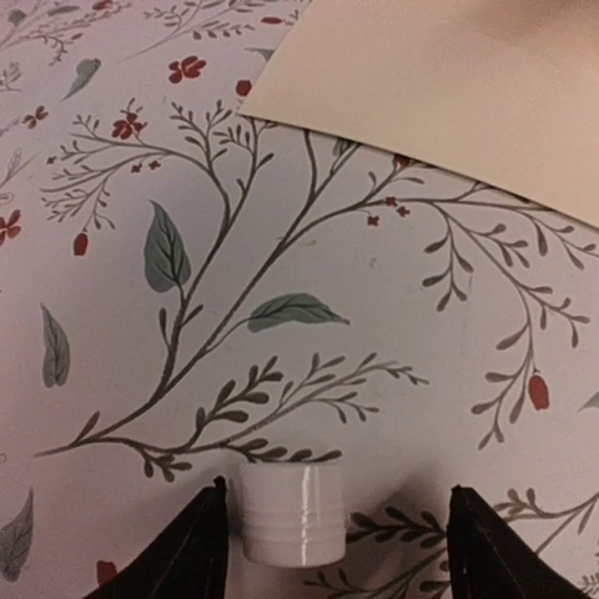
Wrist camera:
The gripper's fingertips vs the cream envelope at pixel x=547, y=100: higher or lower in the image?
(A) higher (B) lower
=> (B) lower
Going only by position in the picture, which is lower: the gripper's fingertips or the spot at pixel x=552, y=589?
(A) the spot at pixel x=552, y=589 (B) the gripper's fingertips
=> (A) the spot at pixel x=552, y=589
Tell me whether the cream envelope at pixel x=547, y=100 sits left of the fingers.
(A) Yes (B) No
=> (B) No
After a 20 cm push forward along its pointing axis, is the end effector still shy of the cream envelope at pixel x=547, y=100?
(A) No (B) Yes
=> (A) No
